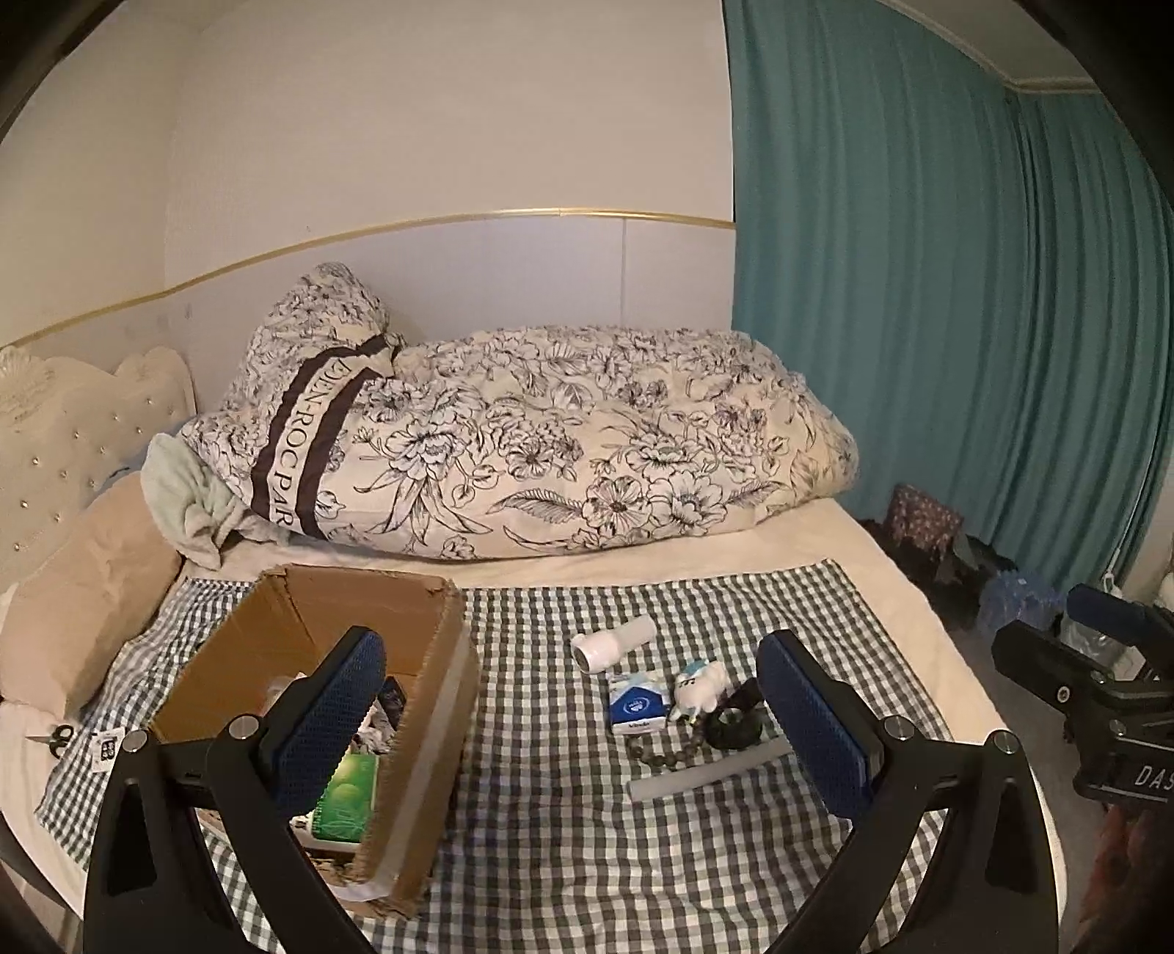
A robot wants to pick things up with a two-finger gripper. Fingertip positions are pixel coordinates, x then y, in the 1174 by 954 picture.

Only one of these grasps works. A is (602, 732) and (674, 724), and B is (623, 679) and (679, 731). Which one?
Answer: A

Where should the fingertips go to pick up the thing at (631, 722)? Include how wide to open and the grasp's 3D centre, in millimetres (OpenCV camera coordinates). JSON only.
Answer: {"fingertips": [[597, 715], [674, 731]], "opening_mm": 79, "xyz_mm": [66, 218, 409]}

